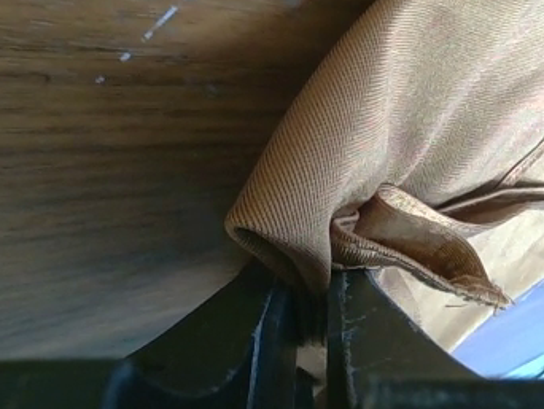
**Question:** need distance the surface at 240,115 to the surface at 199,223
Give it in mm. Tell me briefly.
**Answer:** The distance is about 32 millimetres.

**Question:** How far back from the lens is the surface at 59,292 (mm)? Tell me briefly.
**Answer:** Looks like 136 millimetres.

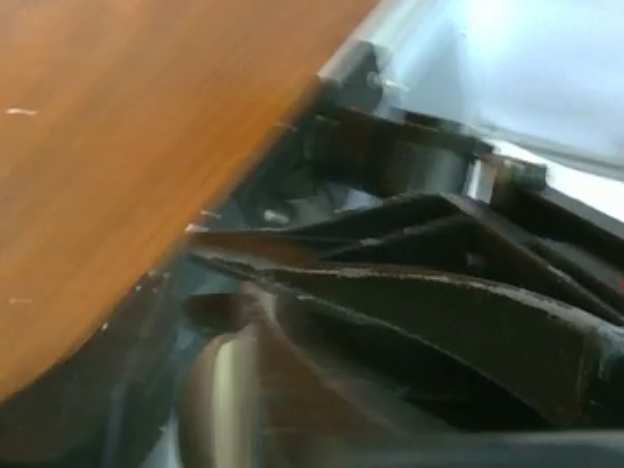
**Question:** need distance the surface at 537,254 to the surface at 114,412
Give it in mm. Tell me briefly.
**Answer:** The distance is about 110 millimetres.

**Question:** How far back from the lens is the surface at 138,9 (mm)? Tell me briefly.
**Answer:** Looks like 387 millimetres.

